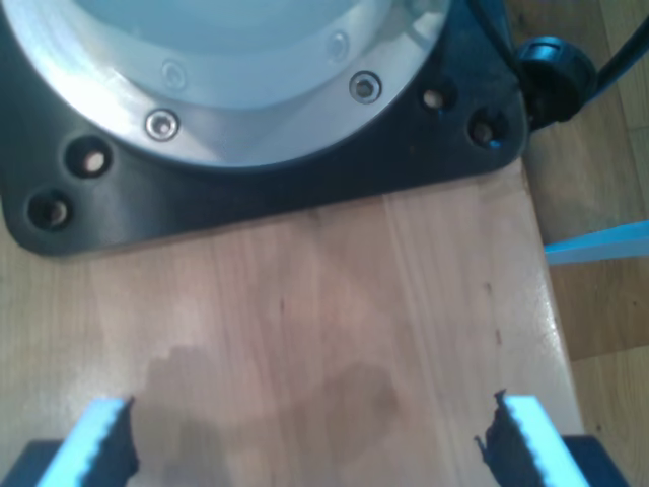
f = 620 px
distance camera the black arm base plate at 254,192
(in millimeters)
160 mm
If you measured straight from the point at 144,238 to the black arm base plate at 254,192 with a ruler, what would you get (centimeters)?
3.5 cm
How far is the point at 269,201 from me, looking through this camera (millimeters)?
170 mm
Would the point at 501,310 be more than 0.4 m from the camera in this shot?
No
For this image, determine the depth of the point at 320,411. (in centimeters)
17.5 cm
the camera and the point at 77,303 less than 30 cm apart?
Yes
